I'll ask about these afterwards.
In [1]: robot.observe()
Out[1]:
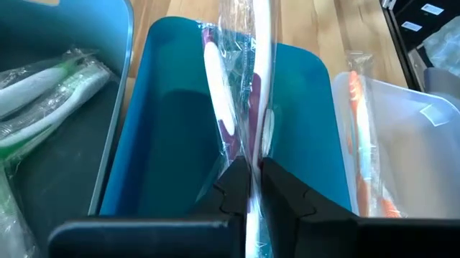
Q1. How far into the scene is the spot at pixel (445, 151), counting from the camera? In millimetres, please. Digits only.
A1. 209

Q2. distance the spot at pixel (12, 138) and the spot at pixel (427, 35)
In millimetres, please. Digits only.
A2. 743

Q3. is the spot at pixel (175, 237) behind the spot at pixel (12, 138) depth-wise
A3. no

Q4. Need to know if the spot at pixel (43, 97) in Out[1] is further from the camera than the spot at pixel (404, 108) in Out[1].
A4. no

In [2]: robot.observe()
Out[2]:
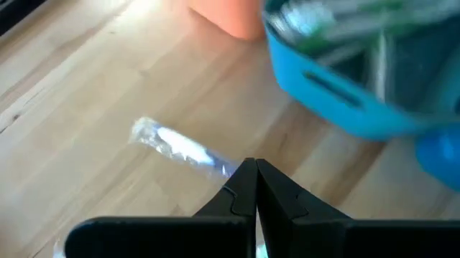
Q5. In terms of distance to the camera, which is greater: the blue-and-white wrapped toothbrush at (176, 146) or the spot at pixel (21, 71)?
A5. spot at pixel (21, 71)

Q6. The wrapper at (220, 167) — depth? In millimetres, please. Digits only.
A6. 206

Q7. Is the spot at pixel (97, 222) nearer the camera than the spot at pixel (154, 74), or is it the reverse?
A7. spot at pixel (97, 222)

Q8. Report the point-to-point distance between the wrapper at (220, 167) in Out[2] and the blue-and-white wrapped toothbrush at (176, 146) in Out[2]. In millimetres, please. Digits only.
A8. 46

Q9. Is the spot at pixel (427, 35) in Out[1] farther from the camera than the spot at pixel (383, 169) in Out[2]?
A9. yes

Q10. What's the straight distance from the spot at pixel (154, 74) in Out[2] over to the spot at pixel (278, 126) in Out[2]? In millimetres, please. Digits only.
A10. 136

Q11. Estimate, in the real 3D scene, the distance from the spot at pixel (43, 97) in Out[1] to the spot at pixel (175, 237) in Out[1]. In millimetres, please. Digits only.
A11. 154

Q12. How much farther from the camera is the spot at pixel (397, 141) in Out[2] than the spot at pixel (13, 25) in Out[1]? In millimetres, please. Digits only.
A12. 50

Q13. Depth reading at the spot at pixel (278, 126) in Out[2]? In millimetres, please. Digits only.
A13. 213

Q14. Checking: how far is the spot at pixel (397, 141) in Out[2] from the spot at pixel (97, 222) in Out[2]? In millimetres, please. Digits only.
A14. 237

